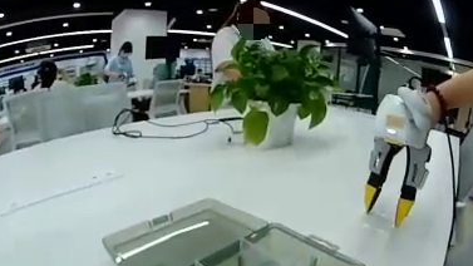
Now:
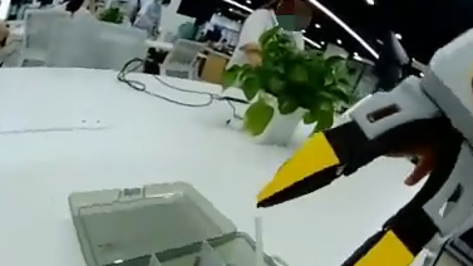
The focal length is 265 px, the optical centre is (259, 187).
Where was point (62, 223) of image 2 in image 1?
[101, 265]
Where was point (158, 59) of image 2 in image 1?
[143, 108]
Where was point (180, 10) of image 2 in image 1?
[147, 56]
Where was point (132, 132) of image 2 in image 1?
[143, 173]
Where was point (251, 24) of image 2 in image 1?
[218, 45]
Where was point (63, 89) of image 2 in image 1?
[65, 157]
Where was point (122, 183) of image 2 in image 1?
[148, 216]
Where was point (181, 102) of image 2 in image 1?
[179, 136]
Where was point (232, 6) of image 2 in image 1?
[195, 36]
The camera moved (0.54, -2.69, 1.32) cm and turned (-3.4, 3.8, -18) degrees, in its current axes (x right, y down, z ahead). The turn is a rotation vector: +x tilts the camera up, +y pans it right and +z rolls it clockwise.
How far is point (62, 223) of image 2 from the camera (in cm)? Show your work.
Same point in image 1: (101, 265)
Lens distortion: too large to triangulate
Depth by eye ≈ 23.5 cm
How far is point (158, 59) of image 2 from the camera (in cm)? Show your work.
Same point in image 1: (143, 108)
Lens distortion: too large to triangulate
Depth by eye ≈ 270.2 cm
